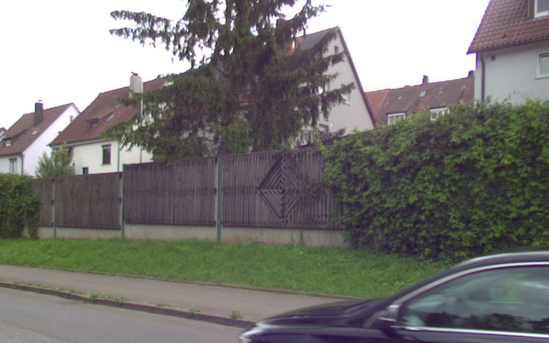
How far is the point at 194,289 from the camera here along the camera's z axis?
12133 millimetres

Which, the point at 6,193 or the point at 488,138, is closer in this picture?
the point at 488,138

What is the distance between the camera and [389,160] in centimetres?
1144

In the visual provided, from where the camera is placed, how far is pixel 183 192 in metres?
16.8

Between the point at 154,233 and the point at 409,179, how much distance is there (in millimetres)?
9735

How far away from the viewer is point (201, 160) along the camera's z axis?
650 inches

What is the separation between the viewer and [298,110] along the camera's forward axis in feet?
63.7

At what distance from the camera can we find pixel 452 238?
10.4 m

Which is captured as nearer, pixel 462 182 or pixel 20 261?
pixel 462 182

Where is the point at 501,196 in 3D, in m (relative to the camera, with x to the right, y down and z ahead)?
(4.22, 0.45, 10.05)

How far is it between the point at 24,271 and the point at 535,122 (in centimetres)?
1590

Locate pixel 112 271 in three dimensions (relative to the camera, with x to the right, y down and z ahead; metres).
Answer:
(-4.61, 2.76, 14.89)

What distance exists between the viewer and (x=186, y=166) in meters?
16.8

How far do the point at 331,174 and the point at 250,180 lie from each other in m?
3.16

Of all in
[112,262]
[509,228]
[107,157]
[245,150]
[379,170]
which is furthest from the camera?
[107,157]

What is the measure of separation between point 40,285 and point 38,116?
139ft

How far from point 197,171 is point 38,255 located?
25.0ft

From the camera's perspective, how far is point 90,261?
53.9ft

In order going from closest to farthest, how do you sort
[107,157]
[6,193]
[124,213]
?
[124,213] < [6,193] < [107,157]

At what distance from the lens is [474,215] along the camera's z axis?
33.6 ft

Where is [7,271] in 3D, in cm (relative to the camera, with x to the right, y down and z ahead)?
(-928, 336, 1801)

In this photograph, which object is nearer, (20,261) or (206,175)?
(206,175)

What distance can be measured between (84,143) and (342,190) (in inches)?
1291
